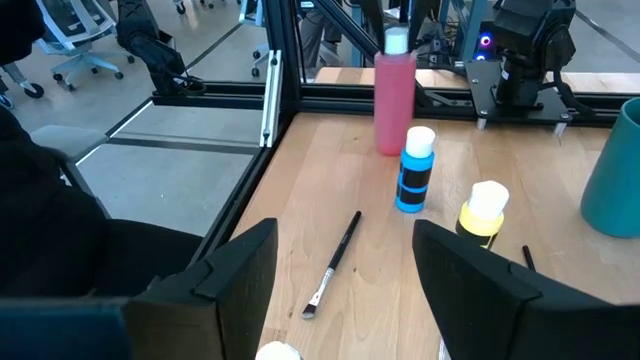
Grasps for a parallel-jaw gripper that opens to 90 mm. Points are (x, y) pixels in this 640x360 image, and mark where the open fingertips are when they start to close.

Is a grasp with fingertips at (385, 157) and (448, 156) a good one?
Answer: Yes

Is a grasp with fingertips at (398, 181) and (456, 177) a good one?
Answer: No

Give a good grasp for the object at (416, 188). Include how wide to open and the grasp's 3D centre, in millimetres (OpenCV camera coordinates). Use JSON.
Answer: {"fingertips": [[395, 146], [437, 172]], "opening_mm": 58, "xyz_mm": [102, -20, 344]}

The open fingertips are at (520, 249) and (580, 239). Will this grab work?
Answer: No

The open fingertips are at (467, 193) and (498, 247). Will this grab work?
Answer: Yes

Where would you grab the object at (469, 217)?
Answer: [[451, 221], [509, 215]]

